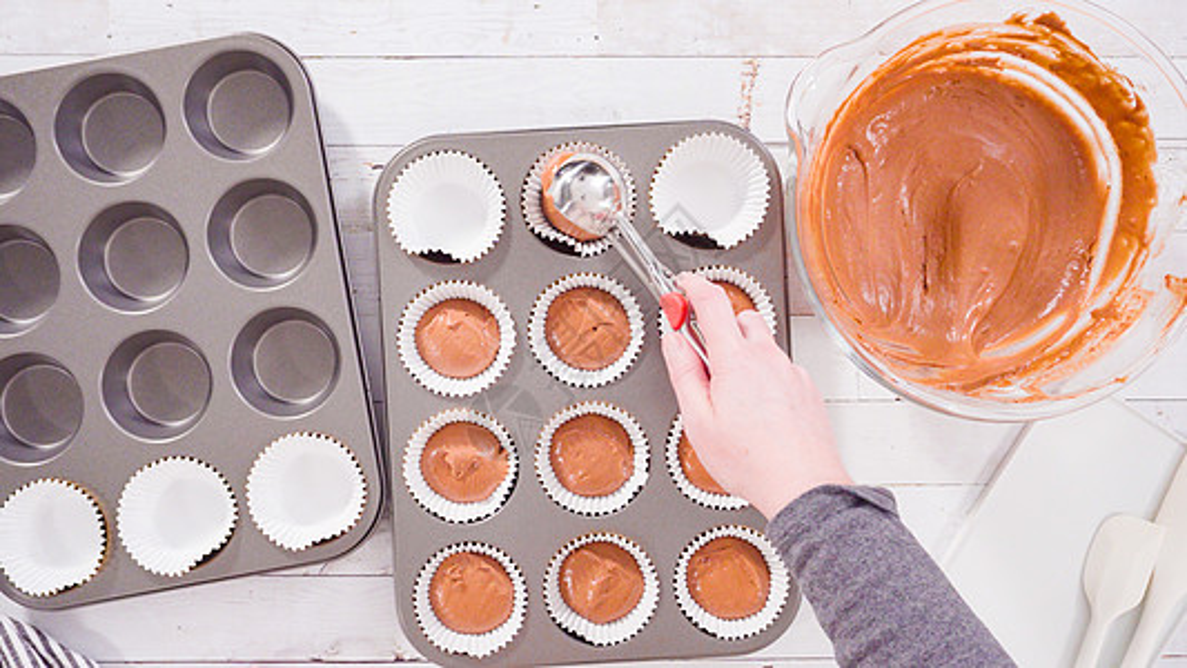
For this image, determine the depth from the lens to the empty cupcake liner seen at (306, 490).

Approximately 708 millimeters

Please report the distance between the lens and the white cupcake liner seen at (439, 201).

Approximately 702 millimeters

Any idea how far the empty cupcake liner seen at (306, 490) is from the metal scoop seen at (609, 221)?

Approximately 252 millimeters

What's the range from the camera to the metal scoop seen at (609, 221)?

Approximately 666 millimeters

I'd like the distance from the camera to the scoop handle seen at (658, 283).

Approximately 663 millimeters

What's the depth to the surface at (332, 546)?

Approximately 685 millimeters

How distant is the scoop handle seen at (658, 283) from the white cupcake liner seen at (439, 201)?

Approximately 147 millimeters

